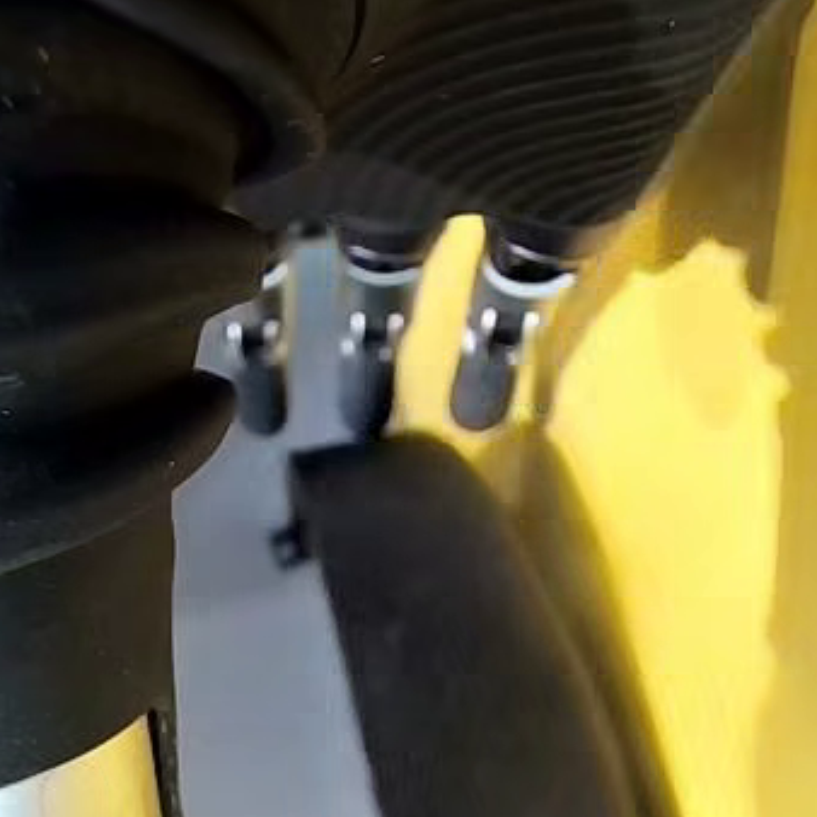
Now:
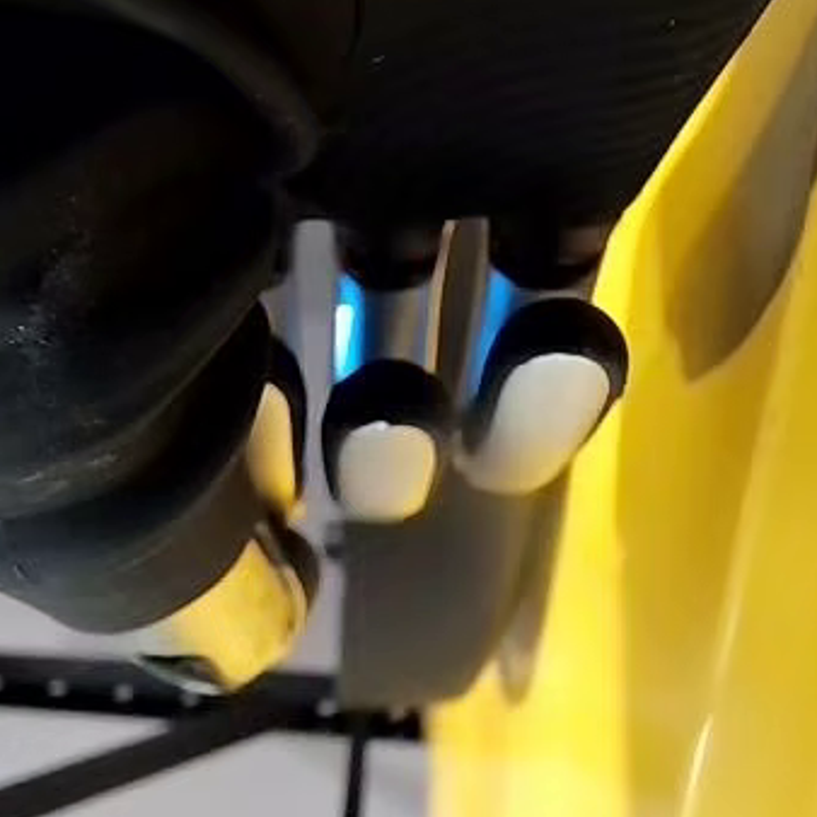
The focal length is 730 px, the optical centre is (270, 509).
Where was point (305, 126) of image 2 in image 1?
on the gripper
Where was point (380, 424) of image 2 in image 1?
moved
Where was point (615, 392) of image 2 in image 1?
moved
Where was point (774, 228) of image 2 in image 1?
moved
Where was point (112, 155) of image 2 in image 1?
on the gripper
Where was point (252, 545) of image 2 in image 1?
on the gripper
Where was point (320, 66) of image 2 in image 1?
on the gripper
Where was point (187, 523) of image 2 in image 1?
on the gripper
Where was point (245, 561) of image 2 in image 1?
on the gripper
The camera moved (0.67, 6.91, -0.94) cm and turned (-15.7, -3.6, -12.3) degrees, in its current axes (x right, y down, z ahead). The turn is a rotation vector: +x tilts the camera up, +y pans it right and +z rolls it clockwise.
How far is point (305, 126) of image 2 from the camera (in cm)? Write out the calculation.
In image 1: it moves with the camera, so can't triangulate
Depth by eye ≈ 6.2 cm
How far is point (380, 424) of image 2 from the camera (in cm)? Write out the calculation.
In image 1: it moved, so can't triangulate
Depth by eye ≈ 10.7 cm
